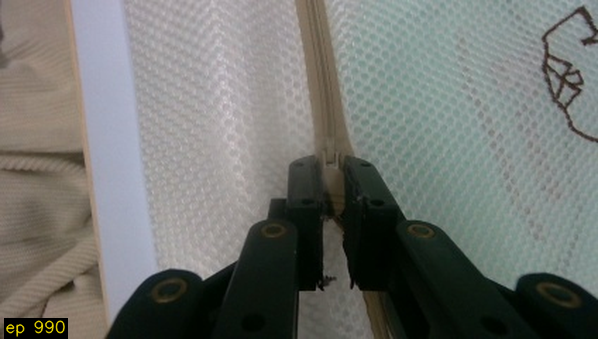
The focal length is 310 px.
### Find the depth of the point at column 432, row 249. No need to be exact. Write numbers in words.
Six centimetres

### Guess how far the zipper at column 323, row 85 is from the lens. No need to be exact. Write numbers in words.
Twelve centimetres

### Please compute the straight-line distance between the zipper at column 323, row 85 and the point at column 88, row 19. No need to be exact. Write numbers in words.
Eleven centimetres

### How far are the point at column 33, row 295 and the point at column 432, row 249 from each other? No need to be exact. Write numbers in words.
Twenty-two centimetres

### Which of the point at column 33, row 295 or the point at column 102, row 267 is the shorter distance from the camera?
The point at column 102, row 267

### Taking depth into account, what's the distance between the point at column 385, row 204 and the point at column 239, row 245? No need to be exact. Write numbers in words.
Six centimetres

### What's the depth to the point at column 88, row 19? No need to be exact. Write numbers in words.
Thirteen centimetres

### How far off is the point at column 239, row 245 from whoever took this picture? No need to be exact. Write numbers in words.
Eleven centimetres

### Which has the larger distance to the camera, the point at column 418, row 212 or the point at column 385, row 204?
The point at column 418, row 212

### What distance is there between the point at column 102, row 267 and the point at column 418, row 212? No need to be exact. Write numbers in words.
Thirteen centimetres

